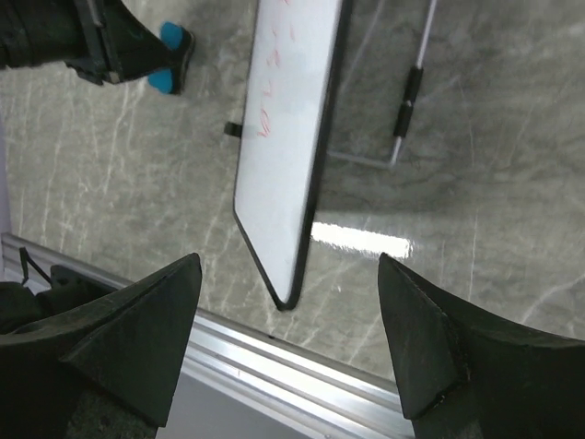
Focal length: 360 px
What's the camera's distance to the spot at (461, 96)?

26.9 centimeters.

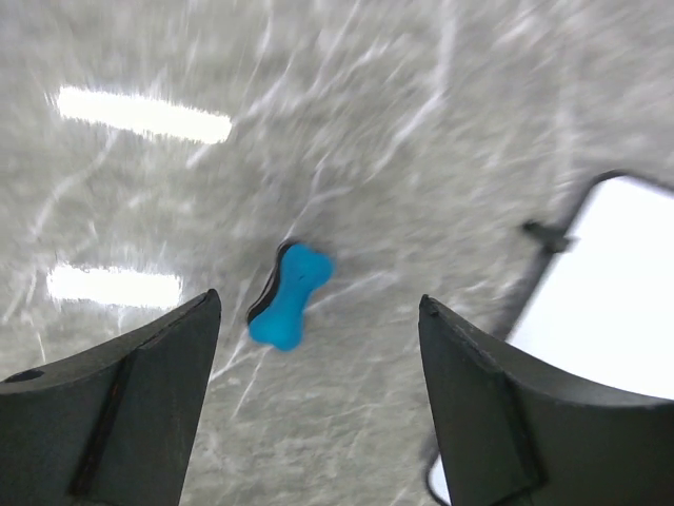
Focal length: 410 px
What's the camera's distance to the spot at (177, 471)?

11.1 centimeters.

